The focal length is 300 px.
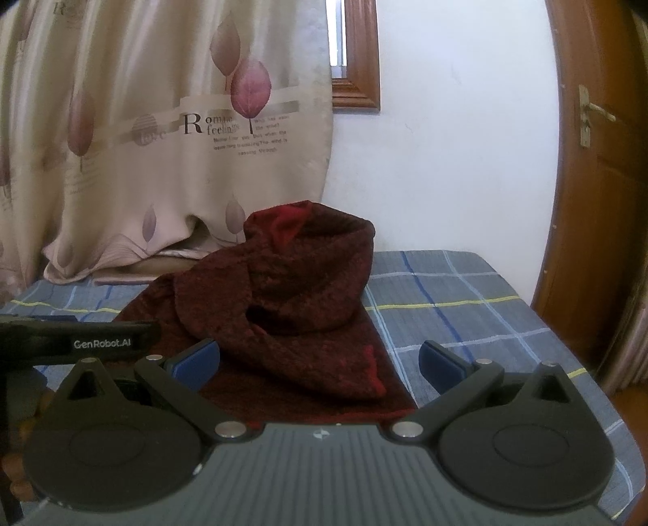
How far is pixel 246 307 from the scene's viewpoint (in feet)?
1.065

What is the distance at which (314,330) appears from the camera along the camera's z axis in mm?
403

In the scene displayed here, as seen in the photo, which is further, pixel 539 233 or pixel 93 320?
pixel 539 233

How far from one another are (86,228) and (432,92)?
85.6 cm

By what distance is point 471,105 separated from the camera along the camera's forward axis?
0.540 m

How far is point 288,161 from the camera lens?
1.939 ft

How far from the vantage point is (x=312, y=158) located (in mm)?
585

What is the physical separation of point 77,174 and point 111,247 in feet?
0.676

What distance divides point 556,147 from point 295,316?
789mm

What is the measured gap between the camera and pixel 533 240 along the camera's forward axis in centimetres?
65.8

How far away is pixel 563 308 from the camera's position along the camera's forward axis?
725 millimetres

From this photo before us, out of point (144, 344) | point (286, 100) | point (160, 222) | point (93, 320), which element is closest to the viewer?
point (144, 344)

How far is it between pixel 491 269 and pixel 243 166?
0.600 metres

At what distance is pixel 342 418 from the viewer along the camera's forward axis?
271 millimetres

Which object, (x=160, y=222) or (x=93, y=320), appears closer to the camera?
(x=93, y=320)

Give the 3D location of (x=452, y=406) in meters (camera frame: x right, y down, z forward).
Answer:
(0.033, 0.032, 0.063)

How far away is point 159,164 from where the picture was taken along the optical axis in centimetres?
60.4

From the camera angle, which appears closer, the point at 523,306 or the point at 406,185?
the point at 523,306

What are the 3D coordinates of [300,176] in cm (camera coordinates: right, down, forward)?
(-3.1, -19.9, 59.8)

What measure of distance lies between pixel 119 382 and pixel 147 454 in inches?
1.59

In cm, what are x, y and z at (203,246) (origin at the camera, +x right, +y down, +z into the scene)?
(-25.7, -6.2, 65.8)

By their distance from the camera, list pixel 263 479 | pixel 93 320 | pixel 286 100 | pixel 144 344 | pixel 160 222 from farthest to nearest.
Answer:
1. pixel 160 222
2. pixel 286 100
3. pixel 93 320
4. pixel 144 344
5. pixel 263 479

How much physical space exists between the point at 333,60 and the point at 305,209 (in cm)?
33.2
